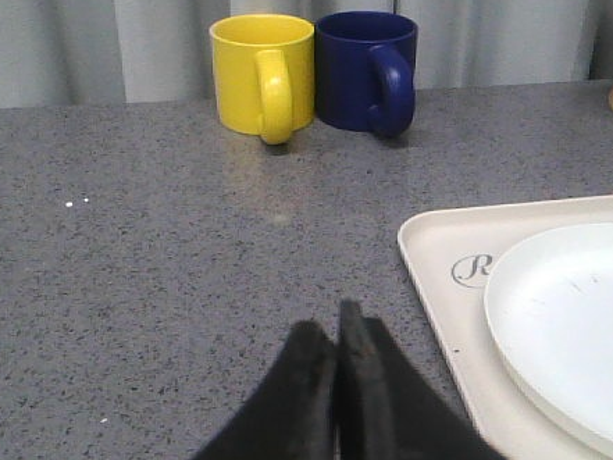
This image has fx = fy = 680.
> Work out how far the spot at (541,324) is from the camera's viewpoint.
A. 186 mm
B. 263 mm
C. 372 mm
C. 372 mm
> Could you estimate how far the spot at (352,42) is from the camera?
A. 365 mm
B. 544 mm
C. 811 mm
B. 544 mm
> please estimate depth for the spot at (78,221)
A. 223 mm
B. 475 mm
B. 475 mm
